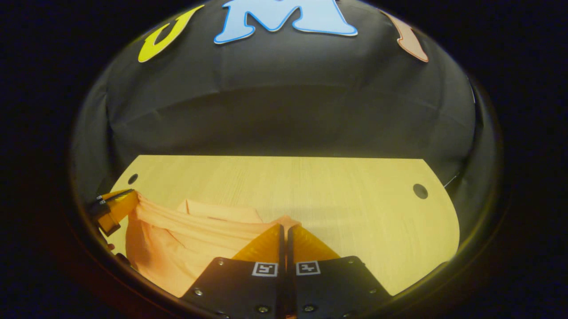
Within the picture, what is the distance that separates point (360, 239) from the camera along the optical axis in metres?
0.164

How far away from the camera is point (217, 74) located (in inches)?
9.08

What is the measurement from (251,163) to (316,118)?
0.612ft

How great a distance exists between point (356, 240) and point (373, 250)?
0.126ft

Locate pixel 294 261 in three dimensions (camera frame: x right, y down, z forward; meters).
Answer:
(0.007, 0.075, 0.074)

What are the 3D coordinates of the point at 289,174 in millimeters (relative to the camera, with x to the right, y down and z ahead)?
(9, 26, 288)

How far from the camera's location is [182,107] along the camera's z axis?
27.4cm

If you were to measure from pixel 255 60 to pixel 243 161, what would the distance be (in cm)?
26.3

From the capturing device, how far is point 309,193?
0.808ft

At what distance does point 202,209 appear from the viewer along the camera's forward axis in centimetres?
20.9

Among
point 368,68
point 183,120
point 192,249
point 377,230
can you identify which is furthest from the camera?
point 183,120

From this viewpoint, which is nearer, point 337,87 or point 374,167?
point 337,87

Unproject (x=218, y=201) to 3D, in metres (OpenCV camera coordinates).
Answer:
(-0.120, 0.080, 0.232)

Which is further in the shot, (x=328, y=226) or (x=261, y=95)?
(x=261, y=95)

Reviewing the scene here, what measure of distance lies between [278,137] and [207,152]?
0.216 metres

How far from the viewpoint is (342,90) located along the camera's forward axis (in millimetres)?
248

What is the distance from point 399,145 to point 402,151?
3.2 centimetres

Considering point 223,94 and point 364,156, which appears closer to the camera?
point 223,94

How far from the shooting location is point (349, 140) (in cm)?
32.3

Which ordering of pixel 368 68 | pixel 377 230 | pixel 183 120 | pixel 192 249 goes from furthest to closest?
1. pixel 183 120
2. pixel 368 68
3. pixel 377 230
4. pixel 192 249

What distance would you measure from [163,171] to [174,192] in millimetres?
119

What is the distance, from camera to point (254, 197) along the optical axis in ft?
0.795

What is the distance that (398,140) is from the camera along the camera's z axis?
0.306 metres
